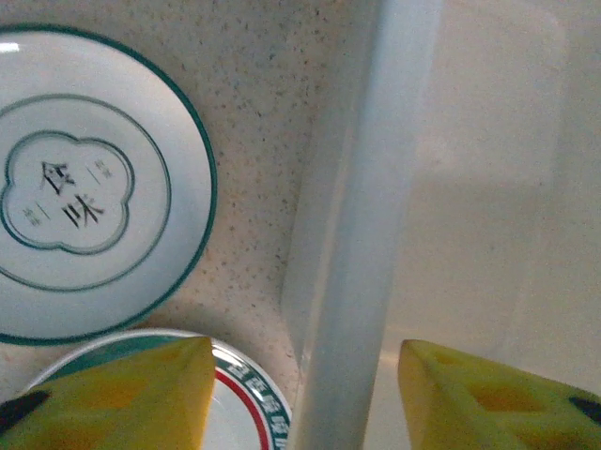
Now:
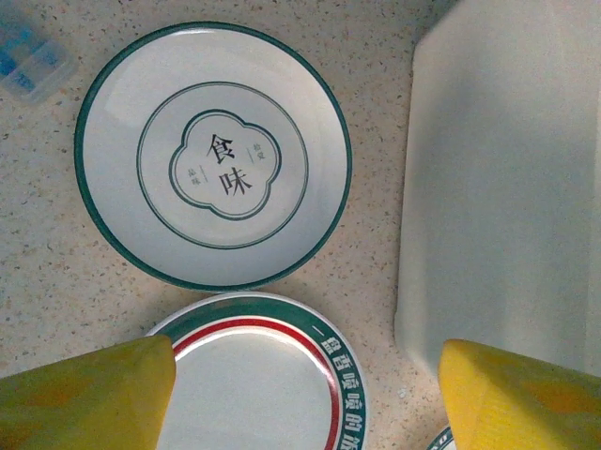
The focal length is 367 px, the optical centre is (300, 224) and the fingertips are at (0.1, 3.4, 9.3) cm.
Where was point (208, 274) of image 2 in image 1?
[71, 323]
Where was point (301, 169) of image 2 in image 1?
[161, 177]
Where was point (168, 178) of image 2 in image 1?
[2, 225]
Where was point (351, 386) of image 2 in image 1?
[273, 409]
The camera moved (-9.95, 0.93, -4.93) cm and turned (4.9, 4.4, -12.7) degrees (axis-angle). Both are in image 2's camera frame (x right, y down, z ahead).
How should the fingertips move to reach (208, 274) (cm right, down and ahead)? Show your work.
In image 1: (71, 323)
Lens distortion: small
With the camera's turn undone = (71, 323) rotated by (-4.9, -4.4, 12.7) degrees = (3, 303)
Shift in x = 3 - 208 = -205 px
Pixels from centre = 3 - 300 = -297 px
Depth = (focal length * move right - pixels from centre * move ahead) / shift = (367 * (-9.95) - (-297) * (-4.93)) / (-205) = (-3651.65 - 1464.21) / (-205) = -5115.86 / (-205) = 25.0 cm
Right of the camera = (x - centre x) * depth / focal length = (208 - 300) * 25.0 / 367 = -6.3 cm
Down from the camera = (y - centre y) * depth / focal length = (274 - 224) * 25.0 / 367 = 3.4 cm
From the fingertips = (right, down, depth) - fingertips = (-6.3, 3.4, 25.0) - (0.1, 3.4, 9.3) = (-6.4, 0.0, 15.7) cm
Between the fingers? no
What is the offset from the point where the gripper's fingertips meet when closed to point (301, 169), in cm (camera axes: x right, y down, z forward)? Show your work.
In image 1: (161, 177)
Lens distortion: small
With the camera's turn undone = (161, 177) rotated by (-4.9, -4.4, 12.7) degrees = (140, 174)
Shift in x = 140 - 301 = -161 px
Pixels from centre = 140 - 300 = -160 px
Depth = (focal length * move right - pixels from centre * move ahead) / shift = (367 * (-9.95) - (-160) * (-4.93)) / (-161) = (-3651.65 - 788.8) / (-161) = -4440.45 / (-161) = 27.6 cm
Right of the camera = (x - centre x) * depth / focal length = (301 - 300) * 27.6 / 367 = 0.1 cm
Down from the camera = (y - centre y) * depth / focal length = (169 - 224) * 27.6 / 367 = -4.1 cm
From the fingertips = (right, down, depth) - fingertips = (0.1, -4.1, 27.6) - (0.1, 3.4, 9.3) = (0.0, -7.5, 18.3) cm
Between the fingers? no
